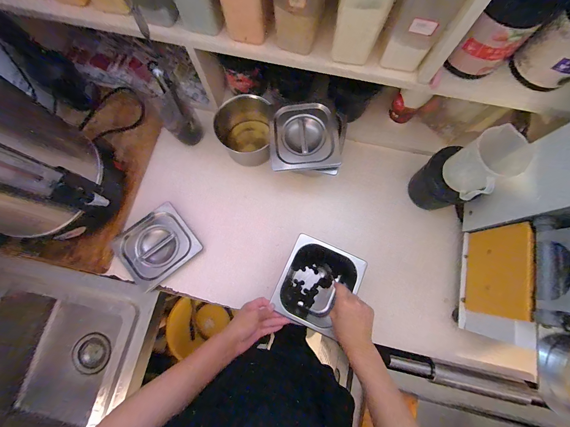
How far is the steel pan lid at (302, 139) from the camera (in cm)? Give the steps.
Edge pixels: (269, 137), (344, 137)
Physical size ≈ 17.2 cm
Size in the image = 344 − 269 = 75 px
Focal length ≈ 250 px
Distance from the camera = focal length × physical size / size in the image = 250 × 17.2 / 75 = 57.3 cm
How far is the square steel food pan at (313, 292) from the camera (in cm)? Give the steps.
Edge pixels: (334, 246), (299, 324)
Physical size ≈ 19.5 cm
Size in the image = √((334 − 299)² + (324 − 246)²) = 85 px
Distance from the camera = focal length × physical size / size in the image = 250 × 19.5 / 85 = 57.4 cm
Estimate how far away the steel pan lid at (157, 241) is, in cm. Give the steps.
Edge pixels: (126, 269), (186, 223)
Physical size ≈ 18.8 cm
Size in the image = √((186 − 126)² + (269 − 223)²) = 76 px
Distance from the camera = focal length × physical size / size in the image = 250 × 18.8 / 76 = 61.8 cm
